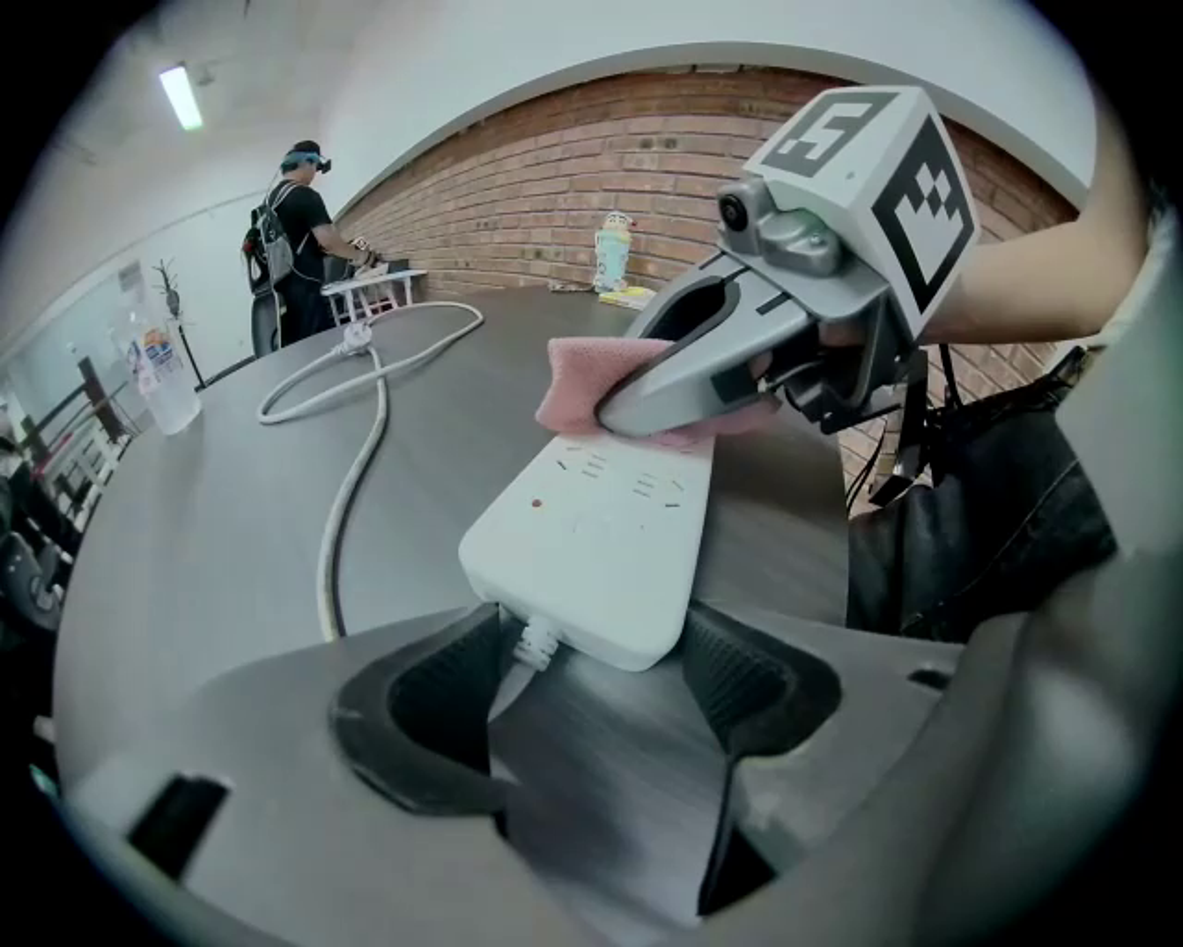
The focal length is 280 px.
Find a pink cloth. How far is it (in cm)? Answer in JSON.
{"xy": [585, 367], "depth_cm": 12.1}
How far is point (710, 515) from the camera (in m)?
0.15
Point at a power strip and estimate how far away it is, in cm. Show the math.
Pixel: (585, 548)
Endpoints: (478, 520), (696, 559)
Size in pixels = √((696 − 478)² + (559 − 520)²) = 221 px
Physical size ≈ 8.5 cm
Distance = focal length × physical size ÷ size in pixels = 280 × 8.5 ÷ 221 = 10.8 cm
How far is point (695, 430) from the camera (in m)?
0.15
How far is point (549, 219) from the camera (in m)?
0.78
